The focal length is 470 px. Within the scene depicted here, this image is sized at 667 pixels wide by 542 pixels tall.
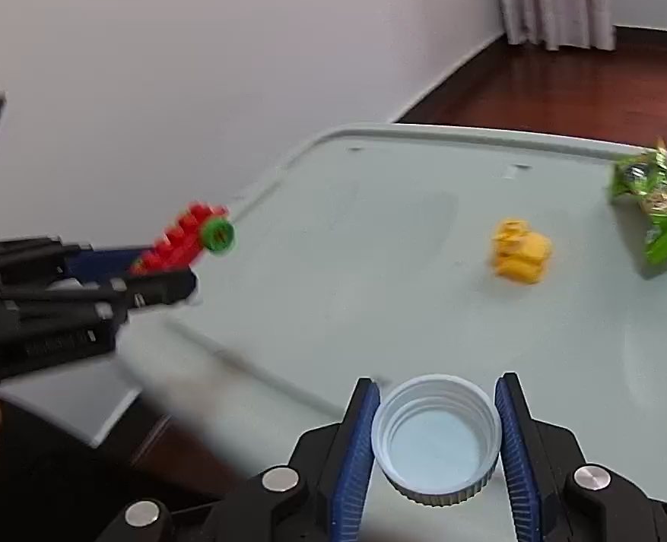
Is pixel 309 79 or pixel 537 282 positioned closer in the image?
pixel 537 282

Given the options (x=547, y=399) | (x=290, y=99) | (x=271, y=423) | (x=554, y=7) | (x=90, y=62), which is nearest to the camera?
(x=547, y=399)

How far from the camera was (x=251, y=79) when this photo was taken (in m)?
0.883

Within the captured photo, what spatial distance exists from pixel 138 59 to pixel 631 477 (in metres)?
0.833

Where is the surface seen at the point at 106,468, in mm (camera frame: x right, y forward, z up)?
(-239, 404, -191)

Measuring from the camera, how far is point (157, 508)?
2.90 inches

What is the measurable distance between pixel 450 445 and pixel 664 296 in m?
0.274

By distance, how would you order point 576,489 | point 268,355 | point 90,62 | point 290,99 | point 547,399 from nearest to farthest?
point 576,489 < point 547,399 < point 268,355 < point 90,62 < point 290,99

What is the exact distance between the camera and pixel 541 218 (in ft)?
1.269

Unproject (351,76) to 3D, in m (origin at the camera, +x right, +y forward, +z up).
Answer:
(0.029, 1.111, 0.487)

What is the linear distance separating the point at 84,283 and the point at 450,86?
4.928 ft

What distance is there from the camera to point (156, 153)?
0.762 m

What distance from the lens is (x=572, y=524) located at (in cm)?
6.3

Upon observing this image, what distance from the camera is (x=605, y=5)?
1.442 m

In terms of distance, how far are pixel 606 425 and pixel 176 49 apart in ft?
2.709

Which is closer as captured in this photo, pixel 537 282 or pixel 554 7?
pixel 537 282

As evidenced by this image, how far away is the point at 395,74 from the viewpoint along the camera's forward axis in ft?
4.104

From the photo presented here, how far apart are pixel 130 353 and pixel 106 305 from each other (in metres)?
0.271

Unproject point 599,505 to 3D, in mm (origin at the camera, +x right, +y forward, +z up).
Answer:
(42, 62, -40)

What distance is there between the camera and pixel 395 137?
1.919 feet

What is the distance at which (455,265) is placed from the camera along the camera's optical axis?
377mm

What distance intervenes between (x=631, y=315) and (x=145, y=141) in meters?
0.748

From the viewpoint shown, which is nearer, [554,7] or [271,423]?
[271,423]
